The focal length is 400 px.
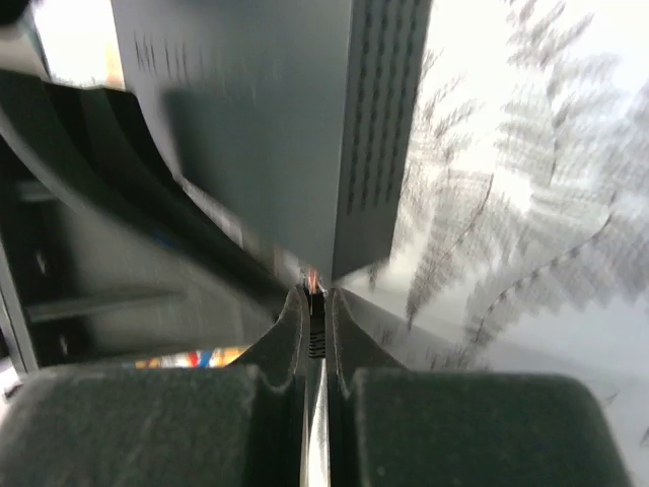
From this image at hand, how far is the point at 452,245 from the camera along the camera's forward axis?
0.357ft

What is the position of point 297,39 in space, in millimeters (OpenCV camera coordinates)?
(-7, -51, 96)

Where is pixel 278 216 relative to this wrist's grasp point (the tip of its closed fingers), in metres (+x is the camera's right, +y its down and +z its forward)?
(-0.013, -0.029, -0.021)

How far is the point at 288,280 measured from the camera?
0.160 metres

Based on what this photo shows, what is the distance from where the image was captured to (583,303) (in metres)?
0.087

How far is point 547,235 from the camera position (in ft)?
0.293

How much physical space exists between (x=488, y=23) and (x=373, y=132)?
3.4 cm

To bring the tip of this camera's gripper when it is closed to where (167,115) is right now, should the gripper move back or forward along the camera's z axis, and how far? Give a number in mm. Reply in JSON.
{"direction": "forward", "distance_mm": 22}

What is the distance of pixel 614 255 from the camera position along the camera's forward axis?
0.263 ft

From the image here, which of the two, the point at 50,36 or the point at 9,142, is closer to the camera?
the point at 9,142

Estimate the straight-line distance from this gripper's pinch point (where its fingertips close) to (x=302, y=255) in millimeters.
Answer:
32

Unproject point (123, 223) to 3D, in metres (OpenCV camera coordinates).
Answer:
(-0.065, -0.008, 0.128)

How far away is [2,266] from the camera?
121 millimetres

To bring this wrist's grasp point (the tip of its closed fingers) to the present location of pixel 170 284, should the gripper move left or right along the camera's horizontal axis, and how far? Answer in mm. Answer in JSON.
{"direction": "left", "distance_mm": 52}

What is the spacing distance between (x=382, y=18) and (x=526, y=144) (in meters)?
0.042

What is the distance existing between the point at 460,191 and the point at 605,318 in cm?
4.3

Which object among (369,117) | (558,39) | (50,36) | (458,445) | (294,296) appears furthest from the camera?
(50,36)

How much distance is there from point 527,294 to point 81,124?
0.164m

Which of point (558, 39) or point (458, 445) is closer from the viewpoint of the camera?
point (458, 445)

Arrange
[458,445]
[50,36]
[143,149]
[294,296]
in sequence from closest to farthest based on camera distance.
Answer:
[458,445]
[294,296]
[143,149]
[50,36]

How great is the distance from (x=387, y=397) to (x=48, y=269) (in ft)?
0.462

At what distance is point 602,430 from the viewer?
3.1 centimetres

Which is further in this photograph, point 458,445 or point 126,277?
point 126,277

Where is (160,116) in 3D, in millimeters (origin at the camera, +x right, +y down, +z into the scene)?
(-74, -59, 177)

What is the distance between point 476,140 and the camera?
0.096 meters

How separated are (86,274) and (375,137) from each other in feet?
0.363

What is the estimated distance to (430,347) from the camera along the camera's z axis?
125 millimetres
